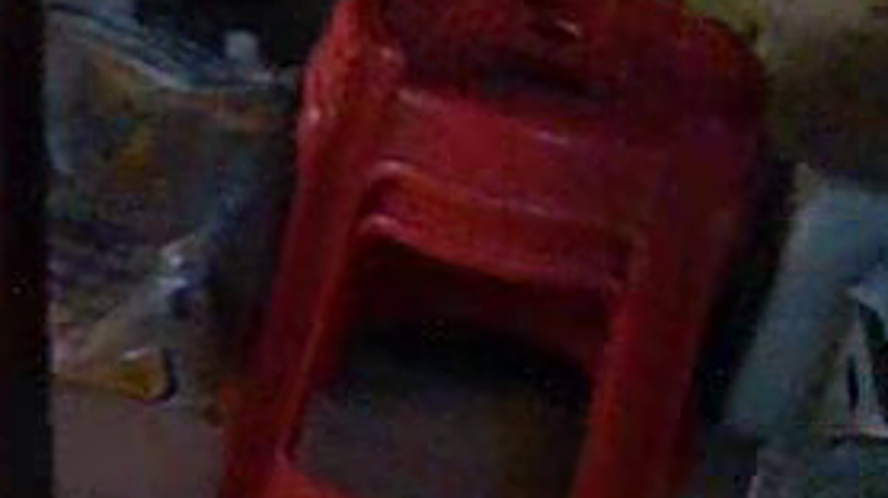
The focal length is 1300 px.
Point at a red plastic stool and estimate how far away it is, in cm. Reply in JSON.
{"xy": [525, 135], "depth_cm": 76.3}
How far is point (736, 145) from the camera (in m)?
0.782
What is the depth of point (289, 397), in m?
0.923
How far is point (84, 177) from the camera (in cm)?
107.9
